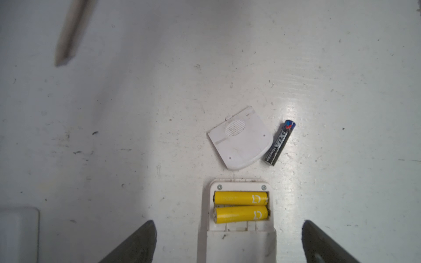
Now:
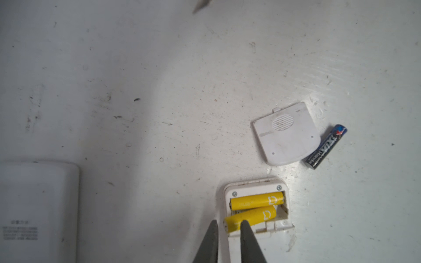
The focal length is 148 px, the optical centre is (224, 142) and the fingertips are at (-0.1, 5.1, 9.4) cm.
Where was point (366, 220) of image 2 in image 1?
[338, 207]
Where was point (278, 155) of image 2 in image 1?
[235, 158]
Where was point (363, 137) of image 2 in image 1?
[314, 127]
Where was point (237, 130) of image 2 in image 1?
[195, 143]
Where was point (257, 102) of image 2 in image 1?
[210, 114]
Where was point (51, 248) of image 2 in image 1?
out of view
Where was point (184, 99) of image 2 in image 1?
[140, 124]
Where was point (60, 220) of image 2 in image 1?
out of view
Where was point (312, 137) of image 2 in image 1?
[264, 136]
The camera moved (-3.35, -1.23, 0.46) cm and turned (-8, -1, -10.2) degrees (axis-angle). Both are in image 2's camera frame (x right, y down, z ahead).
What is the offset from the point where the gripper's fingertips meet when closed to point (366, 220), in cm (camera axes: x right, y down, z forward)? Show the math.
Match in image 1: (338, 207)
Lens distortion: small
Without the rotation = (338, 207) rotated by (8, 1, 10.2) degrees = (324, 202)
Shift in x = 324 - 366 = -42 px
Pixels from centre = 324 - 224 = 100 px
Depth = (focal length * move right - pixels from centre * move ahead) / shift = (148 * (-3.35) - 100 * 0.46) / (-42) = (-495.8 - 46) / (-42) = -541.8 / (-42) = 12.9 cm
Right of the camera: about 12.4 cm
Down from the camera: about 6.4 cm
From the fingertips = (right, down, depth) - fingertips = (12.4, 6.4, 12.9) - (-0.1, 5.1, 9.4) = (12.5, 1.3, 3.5) cm
Between the fingers? no
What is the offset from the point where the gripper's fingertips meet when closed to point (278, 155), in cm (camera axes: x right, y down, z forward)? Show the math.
Match in image 1: (235, 158)
Lens distortion: small
Without the rotation = (235, 158) rotated by (8, 1, 10.2) degrees = (236, 139)
Shift in x = 236 - 278 = -42 px
Pixels from centre = 236 - 224 = 12 px
Depth = (focal length * move right - pixels from centre * move ahead) / shift = (148 * (-3.35) - 12 * 0.46) / (-42) = (-495.8 - 5.52) / (-42) = -501.32 / (-42) = 11.9 cm
Right of the camera = (x - centre x) * depth / focal length = (278 - 224) * 11.9 / 148 = 4.3 cm
Down from the camera = (y - centre y) * depth / focal length = (155 - 142) * 11.9 / 148 = 1.0 cm
From the fingertips = (right, down, depth) - fingertips = (4.3, 1.0, 11.9) - (-0.1, 5.1, 9.4) = (4.4, -4.1, 2.5) cm
Between the fingers? no
